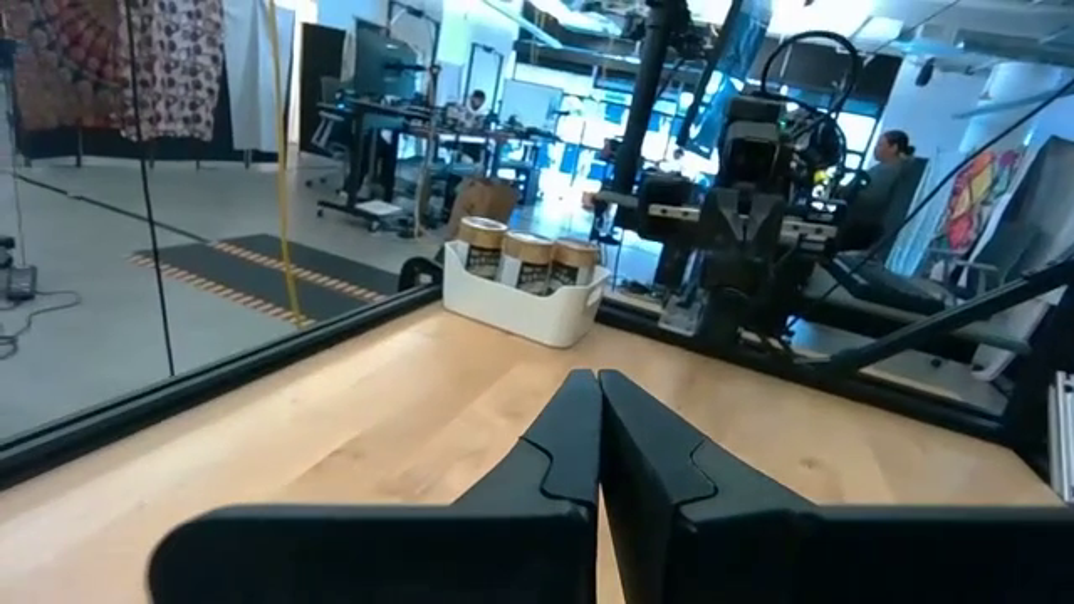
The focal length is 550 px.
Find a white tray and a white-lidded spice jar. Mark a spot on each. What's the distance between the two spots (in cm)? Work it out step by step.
White tray: at (549, 319), depth ≈ 63.9 cm
White-lidded spice jar: at (527, 249), depth ≈ 64.6 cm
Gap in the image plane ≈ 8.7 cm
Depth gap = 64.6 − 63.9 = 0.7 cm
Straight-line distance = √(gap in the image plane² + depth gap²) = √(8.7² + 0.7²) = 8.7 cm
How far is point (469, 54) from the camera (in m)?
4.756
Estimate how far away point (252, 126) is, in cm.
532.1
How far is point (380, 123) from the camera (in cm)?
429.0
